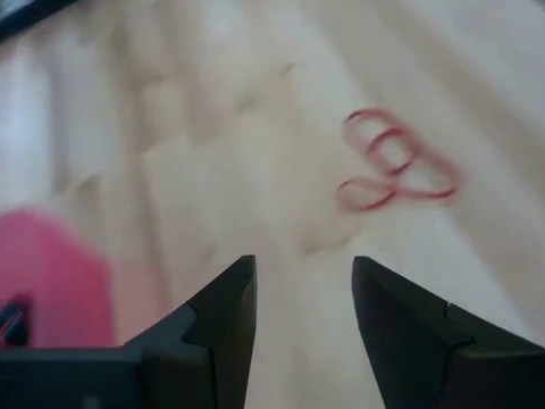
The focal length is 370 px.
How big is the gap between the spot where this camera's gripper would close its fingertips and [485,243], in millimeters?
141

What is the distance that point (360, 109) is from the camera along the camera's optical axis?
0.860ft

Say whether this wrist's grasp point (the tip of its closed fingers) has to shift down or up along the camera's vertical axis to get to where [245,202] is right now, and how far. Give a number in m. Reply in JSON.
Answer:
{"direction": "up", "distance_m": 0.021}

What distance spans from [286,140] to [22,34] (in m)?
0.396

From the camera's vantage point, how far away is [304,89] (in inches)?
11.22

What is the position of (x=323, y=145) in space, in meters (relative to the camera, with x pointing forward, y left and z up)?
(0.257, -0.035, 0.041)

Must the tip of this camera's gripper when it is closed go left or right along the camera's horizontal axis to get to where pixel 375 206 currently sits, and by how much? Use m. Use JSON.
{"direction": "right", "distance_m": 0.054}

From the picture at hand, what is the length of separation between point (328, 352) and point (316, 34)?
0.811 feet

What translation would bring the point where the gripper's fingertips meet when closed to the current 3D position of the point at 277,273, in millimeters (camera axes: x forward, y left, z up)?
(117, 7, -22)

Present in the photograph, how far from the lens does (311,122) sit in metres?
0.269

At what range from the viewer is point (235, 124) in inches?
11.37

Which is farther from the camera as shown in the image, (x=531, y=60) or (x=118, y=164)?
(x=118, y=164)

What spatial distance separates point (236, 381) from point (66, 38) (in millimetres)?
467

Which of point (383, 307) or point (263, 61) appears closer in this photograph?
point (383, 307)

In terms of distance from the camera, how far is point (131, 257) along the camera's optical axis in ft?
0.860

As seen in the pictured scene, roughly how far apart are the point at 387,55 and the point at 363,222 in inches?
5.40

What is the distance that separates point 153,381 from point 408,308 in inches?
2.08

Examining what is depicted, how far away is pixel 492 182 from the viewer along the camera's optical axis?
214 millimetres

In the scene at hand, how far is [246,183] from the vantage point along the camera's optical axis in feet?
0.859

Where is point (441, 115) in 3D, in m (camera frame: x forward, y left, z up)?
(0.242, -0.111, 0.059)

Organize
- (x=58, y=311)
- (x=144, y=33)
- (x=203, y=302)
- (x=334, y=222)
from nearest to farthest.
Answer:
(x=203, y=302) → (x=58, y=311) → (x=334, y=222) → (x=144, y=33)

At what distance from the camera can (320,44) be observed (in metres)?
0.301

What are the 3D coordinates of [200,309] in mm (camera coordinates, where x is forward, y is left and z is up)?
(72, 14, -21)

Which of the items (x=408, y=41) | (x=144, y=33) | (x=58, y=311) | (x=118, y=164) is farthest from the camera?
(x=144, y=33)

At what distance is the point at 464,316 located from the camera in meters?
0.069

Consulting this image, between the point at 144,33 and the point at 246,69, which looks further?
the point at 144,33

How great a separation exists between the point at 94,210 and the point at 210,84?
0.464 feet
